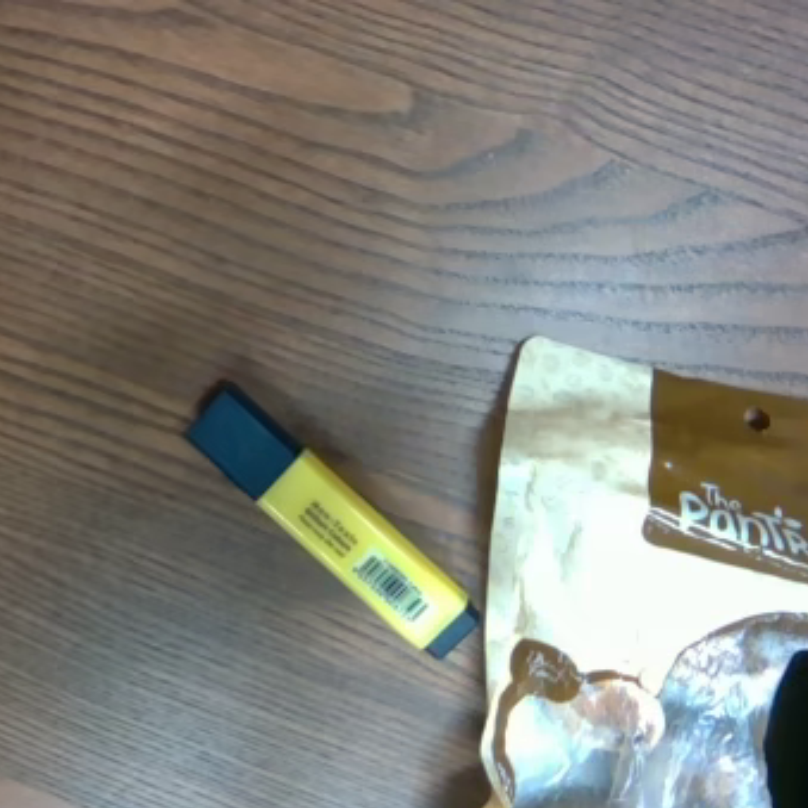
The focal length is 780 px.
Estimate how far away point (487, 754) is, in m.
0.261
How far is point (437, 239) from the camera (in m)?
0.254
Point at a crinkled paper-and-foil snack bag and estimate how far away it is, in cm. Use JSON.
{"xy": [740, 527], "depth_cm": 22.4}
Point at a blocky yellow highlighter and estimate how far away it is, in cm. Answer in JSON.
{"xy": [251, 449], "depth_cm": 25.1}
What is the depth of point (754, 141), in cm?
24.1
